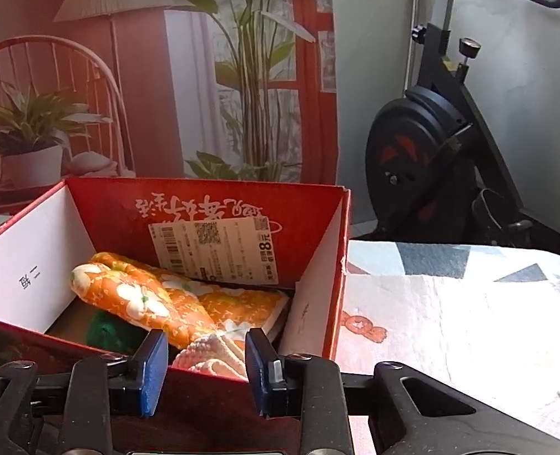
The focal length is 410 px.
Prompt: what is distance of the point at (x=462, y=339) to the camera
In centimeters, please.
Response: The z-distance from the camera to the point at (x=462, y=339) is 37.9 cm.

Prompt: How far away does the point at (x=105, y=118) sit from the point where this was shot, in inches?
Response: The z-distance from the camera to the point at (x=105, y=118) is 31.9 in.

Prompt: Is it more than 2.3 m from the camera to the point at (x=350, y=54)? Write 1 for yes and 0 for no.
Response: 0

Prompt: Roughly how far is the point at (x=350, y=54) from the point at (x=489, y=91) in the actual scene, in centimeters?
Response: A string stretched from the point at (x=350, y=54) to the point at (x=489, y=91) would measure 47.0 cm.

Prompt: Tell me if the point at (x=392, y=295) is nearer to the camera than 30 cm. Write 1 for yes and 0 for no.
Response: 0

